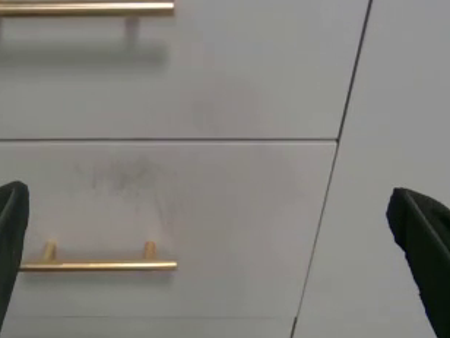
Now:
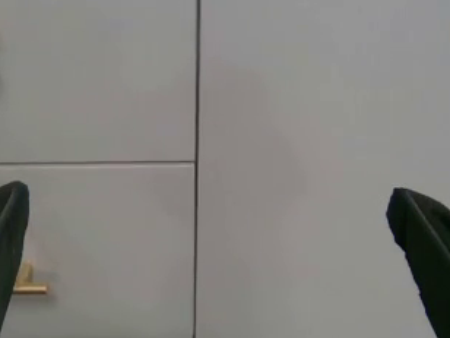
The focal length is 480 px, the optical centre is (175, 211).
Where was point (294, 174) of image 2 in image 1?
[428, 153]
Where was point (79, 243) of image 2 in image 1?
[205, 222]
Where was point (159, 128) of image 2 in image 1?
[310, 104]
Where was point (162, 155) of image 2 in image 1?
[306, 133]
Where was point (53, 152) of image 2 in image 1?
[201, 129]
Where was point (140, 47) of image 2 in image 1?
[311, 24]
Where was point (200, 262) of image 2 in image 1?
[318, 242]
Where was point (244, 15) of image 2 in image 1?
out of view
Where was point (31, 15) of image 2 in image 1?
out of view
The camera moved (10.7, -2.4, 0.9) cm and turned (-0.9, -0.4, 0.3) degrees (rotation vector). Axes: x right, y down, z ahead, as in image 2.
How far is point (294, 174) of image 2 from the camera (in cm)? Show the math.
Match in image 1: (428, 153)
Lens distortion: small
Without the rotation = (428, 153) rotated by (0.9, 0.4, -0.3) degrees = (432, 144)
Parallax in x = 432 − 294 = 138 px
Pixels from centre = 432 − 175 = 257 px
Depth = (focal length × move right − pixels from centre × move ahead) ÷ parallax = (480 × 10.7 − 257 × 0.9) ÷ 138 = (5136 − 231.3) ÷ 138 = 4904.7 ÷ 138 = 35.5 cm
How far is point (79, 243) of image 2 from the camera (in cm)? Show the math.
Match in image 1: (205, 222)
Lens distortion: small
Without the rotation = (205, 222) rotated by (0.9, 0.4, -0.3) degrees = (208, 214)
Parallax in x = 208 − 79 = 129 px
Pixels from centre = 208 − 175 = 33 px
Depth = (focal length × move right − pixels from centre × move ahead) ÷ parallax = (480 × 10.7 − 33 × 0.9) ÷ 129 = (5136 − 29.7) ÷ 129 = 5106.3 ÷ 129 = 39.6 cm
